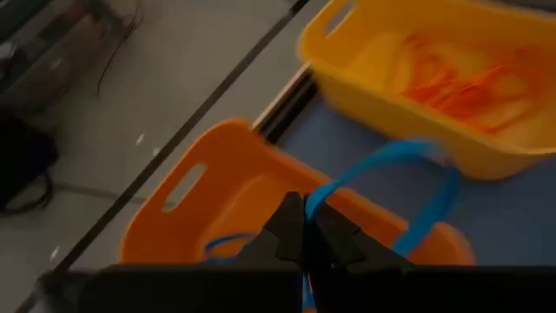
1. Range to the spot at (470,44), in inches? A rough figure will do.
10 in.
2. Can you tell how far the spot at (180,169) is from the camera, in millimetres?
227 mm.
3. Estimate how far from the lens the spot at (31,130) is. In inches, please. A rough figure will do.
70 in.
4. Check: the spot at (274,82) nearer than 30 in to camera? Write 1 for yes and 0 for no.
0
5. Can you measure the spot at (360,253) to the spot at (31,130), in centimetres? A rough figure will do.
234 cm.
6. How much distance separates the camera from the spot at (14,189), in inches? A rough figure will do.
67 in.
